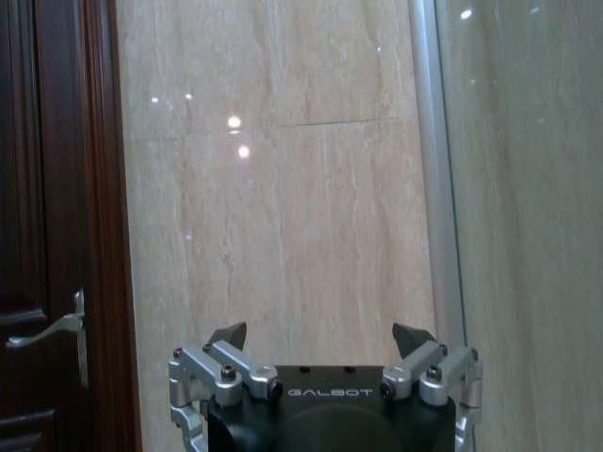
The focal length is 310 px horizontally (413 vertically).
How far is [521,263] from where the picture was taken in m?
0.557

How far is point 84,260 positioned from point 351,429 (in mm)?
522

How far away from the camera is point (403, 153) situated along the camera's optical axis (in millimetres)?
549

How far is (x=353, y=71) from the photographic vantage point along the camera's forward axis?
546mm

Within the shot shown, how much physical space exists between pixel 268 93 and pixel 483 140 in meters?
0.391

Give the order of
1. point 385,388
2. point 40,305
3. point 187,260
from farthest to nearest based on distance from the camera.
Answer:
1. point 40,305
2. point 187,260
3. point 385,388

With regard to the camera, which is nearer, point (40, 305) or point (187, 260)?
point (187, 260)

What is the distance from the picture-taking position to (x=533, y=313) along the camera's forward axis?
55.0 cm

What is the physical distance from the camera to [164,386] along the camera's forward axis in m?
0.484

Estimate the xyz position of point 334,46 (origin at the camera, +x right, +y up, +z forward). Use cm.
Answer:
(5.5, 24.7, 54.5)

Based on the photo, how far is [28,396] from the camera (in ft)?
1.788

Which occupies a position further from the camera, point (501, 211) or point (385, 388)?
point (501, 211)

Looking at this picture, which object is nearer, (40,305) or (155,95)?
(155,95)

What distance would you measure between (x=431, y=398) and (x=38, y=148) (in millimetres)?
732

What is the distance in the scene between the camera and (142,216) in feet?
1.610

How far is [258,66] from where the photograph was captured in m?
0.526

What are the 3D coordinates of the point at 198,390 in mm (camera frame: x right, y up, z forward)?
(-51, -58, 146)

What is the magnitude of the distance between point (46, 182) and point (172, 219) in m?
0.285

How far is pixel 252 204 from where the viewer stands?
512 millimetres

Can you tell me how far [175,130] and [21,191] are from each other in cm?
32.8

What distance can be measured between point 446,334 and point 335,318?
0.190 meters

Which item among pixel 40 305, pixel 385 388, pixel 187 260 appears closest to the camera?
pixel 385 388

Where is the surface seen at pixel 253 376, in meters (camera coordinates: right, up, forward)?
(-0.021, -0.046, 0.128)
